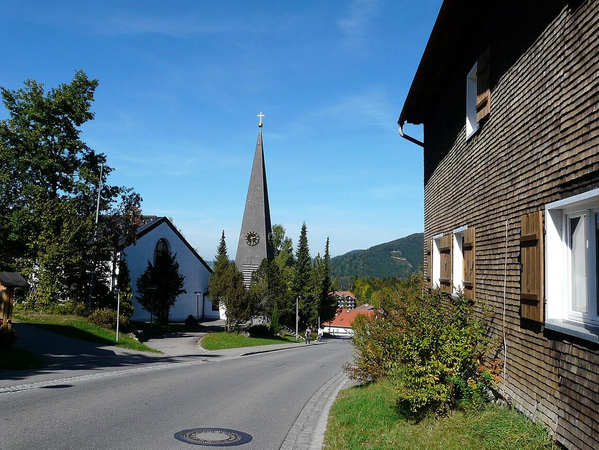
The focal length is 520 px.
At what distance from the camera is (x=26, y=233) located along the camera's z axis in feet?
104

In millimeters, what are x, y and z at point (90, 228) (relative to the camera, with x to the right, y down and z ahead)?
(-12210, 182, 30641)

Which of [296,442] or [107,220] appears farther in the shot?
[107,220]

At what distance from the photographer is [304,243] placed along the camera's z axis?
7562 centimetres

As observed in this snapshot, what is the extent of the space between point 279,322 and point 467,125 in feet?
184

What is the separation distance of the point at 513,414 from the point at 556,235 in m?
2.20

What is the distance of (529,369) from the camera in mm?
6524

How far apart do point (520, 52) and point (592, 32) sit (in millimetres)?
2115

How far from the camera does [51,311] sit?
29.5 metres

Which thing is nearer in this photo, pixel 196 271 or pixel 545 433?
pixel 545 433

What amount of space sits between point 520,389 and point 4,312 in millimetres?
16725

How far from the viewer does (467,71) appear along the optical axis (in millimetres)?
10240

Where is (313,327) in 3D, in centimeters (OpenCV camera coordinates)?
(200, 1445, 7403)

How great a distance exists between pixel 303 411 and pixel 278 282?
45.0m

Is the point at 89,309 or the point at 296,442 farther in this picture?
the point at 89,309

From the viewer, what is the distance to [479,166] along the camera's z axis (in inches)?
365

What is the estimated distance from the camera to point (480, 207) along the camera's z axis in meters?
9.12

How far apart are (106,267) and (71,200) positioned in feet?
16.1

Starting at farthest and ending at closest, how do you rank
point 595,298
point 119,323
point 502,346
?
point 119,323 → point 502,346 → point 595,298

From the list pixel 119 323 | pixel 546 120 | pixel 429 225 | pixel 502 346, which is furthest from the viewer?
pixel 119 323

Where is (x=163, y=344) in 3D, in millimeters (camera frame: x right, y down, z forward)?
(-7713, 6768, 29737)

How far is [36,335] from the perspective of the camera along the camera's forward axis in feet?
75.1

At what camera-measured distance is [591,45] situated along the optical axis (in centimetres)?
534
